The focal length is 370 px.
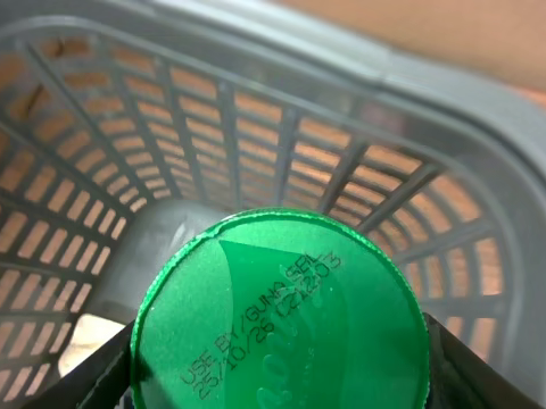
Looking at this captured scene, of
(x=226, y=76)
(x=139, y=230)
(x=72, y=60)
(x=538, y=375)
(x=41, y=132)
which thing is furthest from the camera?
(x=139, y=230)

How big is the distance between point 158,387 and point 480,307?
0.143m

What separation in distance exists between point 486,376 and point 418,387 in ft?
0.077

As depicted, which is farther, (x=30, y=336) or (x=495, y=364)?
(x=30, y=336)

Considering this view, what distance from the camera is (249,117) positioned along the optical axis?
0.196 m

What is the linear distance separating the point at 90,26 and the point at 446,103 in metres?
0.162

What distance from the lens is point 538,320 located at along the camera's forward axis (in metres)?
0.128

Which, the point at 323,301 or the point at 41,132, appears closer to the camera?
the point at 323,301

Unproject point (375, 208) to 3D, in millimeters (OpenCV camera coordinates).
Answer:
(64, 2, 227)

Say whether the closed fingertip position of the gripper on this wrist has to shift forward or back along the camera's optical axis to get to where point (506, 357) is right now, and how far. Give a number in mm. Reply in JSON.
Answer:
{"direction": "forward", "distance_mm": 43}

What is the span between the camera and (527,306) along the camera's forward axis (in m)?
0.135

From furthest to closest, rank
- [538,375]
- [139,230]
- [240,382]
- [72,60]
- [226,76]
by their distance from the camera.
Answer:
[139,230] > [72,60] > [226,76] > [538,375] > [240,382]

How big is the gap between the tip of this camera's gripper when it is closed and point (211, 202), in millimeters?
275

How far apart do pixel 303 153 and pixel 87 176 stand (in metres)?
0.174

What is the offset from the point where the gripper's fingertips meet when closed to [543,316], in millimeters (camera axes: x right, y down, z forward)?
(94, 6, 32)

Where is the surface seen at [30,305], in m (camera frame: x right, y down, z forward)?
(-0.179, 0.074, 0.275)

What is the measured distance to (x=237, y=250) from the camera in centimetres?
8.5

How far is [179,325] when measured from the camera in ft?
0.274

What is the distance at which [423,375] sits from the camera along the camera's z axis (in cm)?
8.4

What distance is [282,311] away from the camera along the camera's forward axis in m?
0.084

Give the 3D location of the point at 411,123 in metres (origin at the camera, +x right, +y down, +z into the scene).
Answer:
(0.057, -0.033, 0.150)

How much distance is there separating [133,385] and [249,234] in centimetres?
4.3

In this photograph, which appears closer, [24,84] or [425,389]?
[425,389]

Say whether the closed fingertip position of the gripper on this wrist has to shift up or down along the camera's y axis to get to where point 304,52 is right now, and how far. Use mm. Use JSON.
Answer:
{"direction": "up", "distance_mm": 93}

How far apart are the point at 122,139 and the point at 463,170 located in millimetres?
225

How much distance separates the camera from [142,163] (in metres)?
0.305

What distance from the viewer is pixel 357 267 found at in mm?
85
